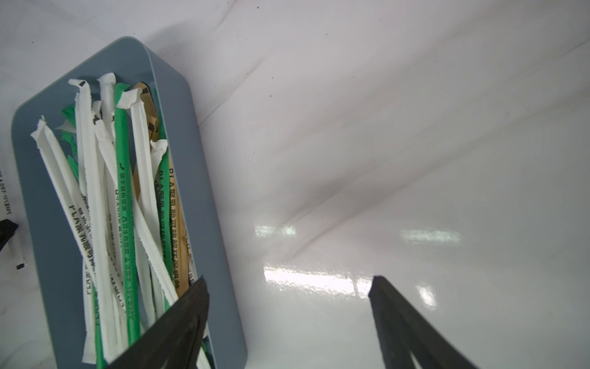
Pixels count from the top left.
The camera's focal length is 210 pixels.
finger alignment to the straws at [124, 192] (m) ... 0.123 to the left, then 0.013 up
fingertips to the straws at [124, 192] along approach axis (m) ... 0.069
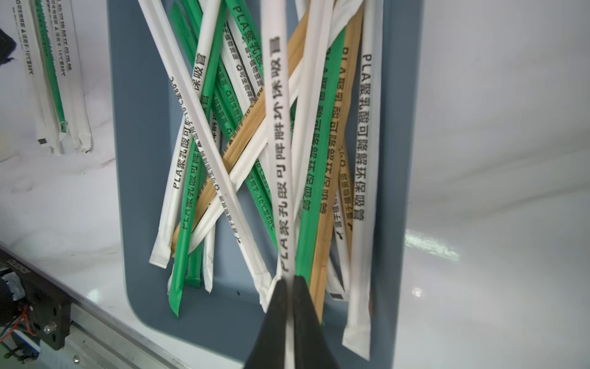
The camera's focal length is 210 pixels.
finger alignment to the storage box at [140, 191] (m) ... 0.114 to the left, then 0.010 up
fingertips to the storage box at [140, 191] along approach axis (m) ... 0.074
